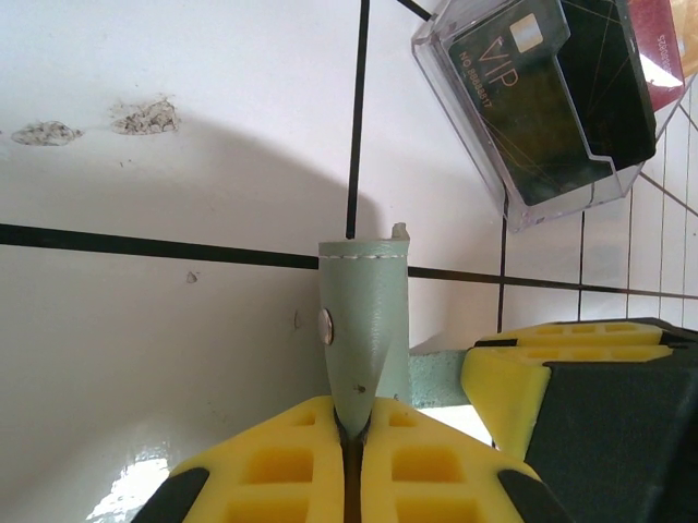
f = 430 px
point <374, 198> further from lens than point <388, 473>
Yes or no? yes
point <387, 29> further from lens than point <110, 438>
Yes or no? yes
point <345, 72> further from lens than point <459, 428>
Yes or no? no
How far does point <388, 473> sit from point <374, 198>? 10.1 centimetres
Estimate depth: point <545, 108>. 16.8 centimetres
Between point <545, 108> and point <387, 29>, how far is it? 6.9 centimetres
